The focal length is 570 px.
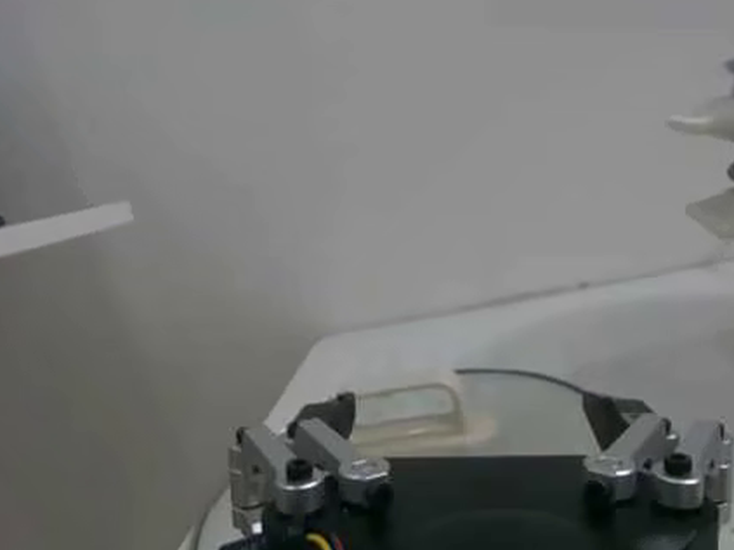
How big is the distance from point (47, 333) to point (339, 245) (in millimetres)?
398

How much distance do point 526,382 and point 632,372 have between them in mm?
85

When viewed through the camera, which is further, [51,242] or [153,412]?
[153,412]

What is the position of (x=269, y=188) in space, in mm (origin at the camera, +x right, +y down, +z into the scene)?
(-111, -101, 688)

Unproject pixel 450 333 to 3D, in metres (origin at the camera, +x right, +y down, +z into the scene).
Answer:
(0.092, 0.064, 0.618)

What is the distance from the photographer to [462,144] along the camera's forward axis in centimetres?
64.0

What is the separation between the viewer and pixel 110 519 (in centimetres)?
84.7

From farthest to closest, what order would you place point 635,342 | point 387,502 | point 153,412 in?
point 153,412 → point 635,342 → point 387,502

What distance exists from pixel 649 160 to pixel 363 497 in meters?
0.593

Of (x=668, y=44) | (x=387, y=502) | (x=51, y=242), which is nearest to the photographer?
(x=387, y=502)

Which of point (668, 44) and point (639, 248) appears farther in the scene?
point (639, 248)

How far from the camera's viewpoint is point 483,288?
0.679 meters

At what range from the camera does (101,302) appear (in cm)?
75.8

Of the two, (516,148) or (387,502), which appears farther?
(516,148)

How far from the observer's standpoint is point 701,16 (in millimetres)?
566

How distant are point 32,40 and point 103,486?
0.573 metres

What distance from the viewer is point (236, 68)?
0.659 meters

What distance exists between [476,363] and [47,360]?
577mm

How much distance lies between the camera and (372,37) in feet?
2.057

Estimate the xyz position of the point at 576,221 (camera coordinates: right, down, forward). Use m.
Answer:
(0.245, -0.063, 0.642)

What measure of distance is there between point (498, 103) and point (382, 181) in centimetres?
15.8

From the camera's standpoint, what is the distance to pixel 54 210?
2.412 ft

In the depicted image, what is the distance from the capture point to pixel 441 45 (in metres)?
0.618
